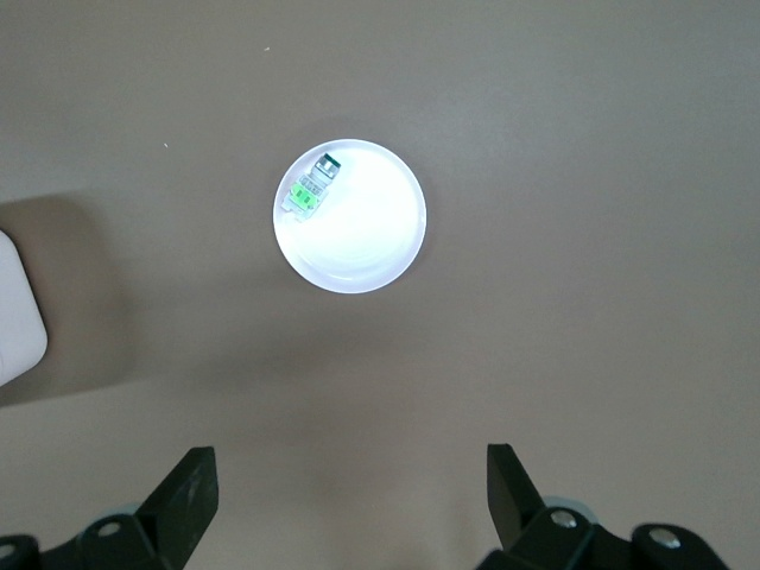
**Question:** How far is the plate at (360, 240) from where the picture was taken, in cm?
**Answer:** 57.6

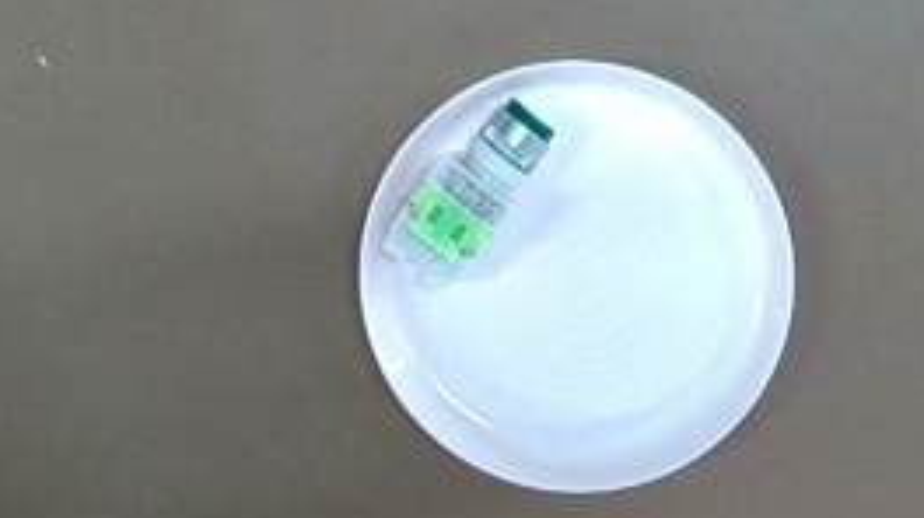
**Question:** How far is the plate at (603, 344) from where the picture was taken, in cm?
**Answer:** 59.9

